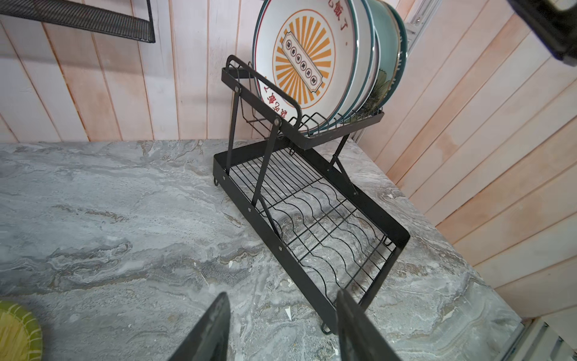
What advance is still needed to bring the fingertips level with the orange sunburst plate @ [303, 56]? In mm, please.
roughly 300 millimetres
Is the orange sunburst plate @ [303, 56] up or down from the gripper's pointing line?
up
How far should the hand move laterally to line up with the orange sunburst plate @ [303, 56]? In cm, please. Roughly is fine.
4 centimetres to the right
